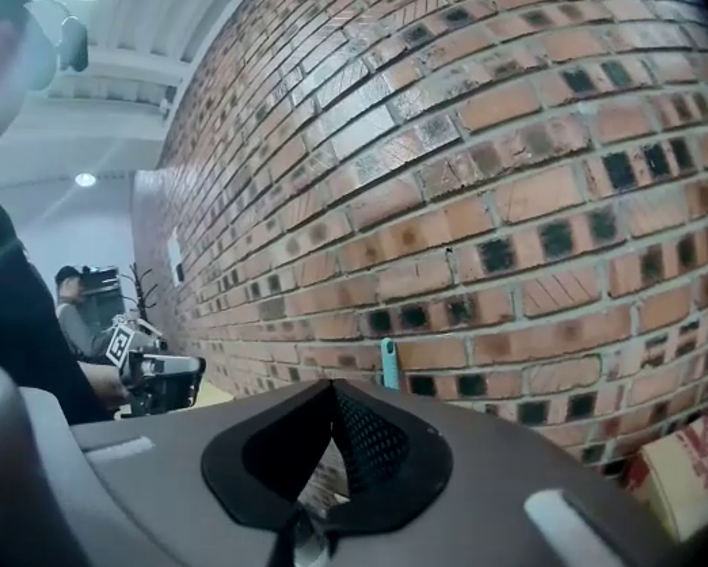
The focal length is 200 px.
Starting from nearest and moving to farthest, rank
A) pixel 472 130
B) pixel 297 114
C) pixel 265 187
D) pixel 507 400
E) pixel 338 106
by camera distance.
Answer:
pixel 472 130 → pixel 507 400 → pixel 338 106 → pixel 297 114 → pixel 265 187

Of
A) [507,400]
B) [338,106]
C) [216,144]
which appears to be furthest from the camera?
[216,144]

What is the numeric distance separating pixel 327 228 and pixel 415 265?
0.169 meters

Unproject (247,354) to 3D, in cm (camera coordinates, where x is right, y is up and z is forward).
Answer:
(-36.3, -24.9, 62.7)

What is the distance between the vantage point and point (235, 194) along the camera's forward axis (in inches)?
19.81

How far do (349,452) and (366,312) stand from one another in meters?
0.268

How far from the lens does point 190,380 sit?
258 mm

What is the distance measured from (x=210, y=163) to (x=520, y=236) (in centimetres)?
87.5

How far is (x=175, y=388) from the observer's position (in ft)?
0.804

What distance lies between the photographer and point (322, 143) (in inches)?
13.06

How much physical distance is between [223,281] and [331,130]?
1.918 feet

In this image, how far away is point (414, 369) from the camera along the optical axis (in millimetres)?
325

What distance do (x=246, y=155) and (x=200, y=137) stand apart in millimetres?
450

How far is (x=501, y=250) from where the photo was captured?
23.5cm

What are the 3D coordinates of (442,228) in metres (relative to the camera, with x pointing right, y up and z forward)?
(0.122, 0.074, 0.267)

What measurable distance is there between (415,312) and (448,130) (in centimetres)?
26.5

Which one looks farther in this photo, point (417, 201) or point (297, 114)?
point (297, 114)

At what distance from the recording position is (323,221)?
36.4 cm

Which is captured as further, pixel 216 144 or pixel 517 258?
pixel 216 144

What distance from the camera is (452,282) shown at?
0.898ft

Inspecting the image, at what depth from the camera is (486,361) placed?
10.40 inches

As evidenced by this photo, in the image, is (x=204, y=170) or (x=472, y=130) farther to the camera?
(x=204, y=170)

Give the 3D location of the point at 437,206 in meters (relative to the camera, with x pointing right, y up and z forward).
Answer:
(0.115, 0.104, 0.264)
